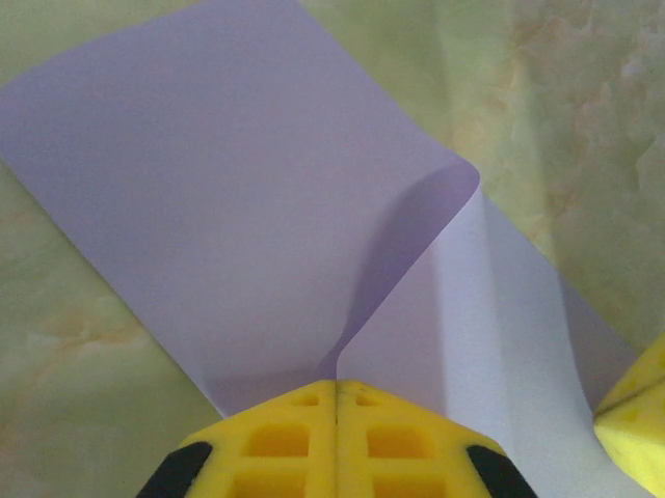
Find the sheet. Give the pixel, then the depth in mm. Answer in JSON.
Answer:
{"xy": [229, 197], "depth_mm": 111}

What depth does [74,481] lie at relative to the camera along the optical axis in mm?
85

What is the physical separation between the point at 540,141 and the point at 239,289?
0.374 ft

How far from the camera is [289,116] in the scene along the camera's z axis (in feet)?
0.40

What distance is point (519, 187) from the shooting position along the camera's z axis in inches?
5.25

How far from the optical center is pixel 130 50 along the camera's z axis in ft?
0.38

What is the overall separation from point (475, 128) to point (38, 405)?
14.3cm

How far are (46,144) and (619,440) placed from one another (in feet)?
0.53

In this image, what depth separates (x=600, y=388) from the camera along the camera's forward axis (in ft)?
0.39

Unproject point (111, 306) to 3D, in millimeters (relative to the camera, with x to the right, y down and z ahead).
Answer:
(-53, 14, 96)

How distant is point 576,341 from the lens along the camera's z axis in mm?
121

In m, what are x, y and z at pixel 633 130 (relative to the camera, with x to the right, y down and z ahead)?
(0.114, -0.045, 0.154)

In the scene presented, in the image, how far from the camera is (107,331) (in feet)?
0.31

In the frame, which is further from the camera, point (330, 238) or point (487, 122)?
point (487, 122)

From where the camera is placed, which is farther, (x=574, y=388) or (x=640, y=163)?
(x=640, y=163)

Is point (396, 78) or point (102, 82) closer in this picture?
point (102, 82)

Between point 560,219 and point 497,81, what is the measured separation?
0.178ft

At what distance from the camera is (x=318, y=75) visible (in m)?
0.13
